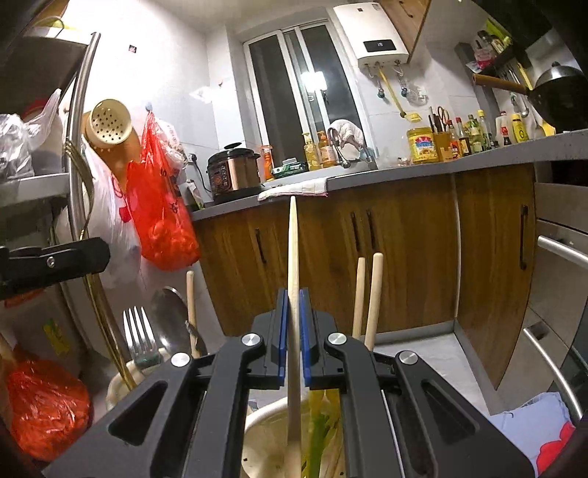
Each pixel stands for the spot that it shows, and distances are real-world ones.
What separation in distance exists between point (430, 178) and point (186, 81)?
1.464 meters

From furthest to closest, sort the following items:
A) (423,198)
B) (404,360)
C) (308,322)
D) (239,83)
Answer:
(239,83) > (423,198) > (308,322) > (404,360)

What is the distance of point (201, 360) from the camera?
0.070 m

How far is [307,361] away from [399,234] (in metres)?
0.849

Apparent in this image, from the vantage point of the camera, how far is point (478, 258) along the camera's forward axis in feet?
1.897

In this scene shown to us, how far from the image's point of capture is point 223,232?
101.2 centimetres

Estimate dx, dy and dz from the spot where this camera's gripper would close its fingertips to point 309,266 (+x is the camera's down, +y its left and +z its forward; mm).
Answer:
(66, -74, 807)

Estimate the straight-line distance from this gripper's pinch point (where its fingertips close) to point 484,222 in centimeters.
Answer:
72.0

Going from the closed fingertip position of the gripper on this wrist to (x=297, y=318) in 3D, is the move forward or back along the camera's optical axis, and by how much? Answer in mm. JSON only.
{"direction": "back", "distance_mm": 26}

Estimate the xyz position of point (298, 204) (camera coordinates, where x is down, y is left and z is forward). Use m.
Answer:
(-0.145, -0.027, 0.890)

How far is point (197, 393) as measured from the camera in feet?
0.197

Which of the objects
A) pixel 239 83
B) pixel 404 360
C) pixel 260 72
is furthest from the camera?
pixel 260 72

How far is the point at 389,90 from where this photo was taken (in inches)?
43.65

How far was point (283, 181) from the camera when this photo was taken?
144.6cm

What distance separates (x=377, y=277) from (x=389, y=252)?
80.0 cm

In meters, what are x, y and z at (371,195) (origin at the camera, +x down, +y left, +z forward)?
(-0.172, -0.304, 0.807)

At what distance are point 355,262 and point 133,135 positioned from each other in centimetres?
108.5

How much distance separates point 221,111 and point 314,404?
1.652 meters

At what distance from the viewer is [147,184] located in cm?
64.7

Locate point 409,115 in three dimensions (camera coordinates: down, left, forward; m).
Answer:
(-0.736, -0.694, 1.043)

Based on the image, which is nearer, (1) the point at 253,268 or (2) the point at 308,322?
(2) the point at 308,322

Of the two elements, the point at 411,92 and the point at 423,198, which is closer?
the point at 423,198

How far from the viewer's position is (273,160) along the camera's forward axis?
1580 mm

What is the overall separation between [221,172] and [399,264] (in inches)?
35.76

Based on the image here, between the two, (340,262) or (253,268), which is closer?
(340,262)

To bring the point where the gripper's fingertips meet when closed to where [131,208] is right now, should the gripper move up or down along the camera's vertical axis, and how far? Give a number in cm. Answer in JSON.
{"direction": "up", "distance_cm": 14.4}

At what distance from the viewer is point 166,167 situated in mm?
768
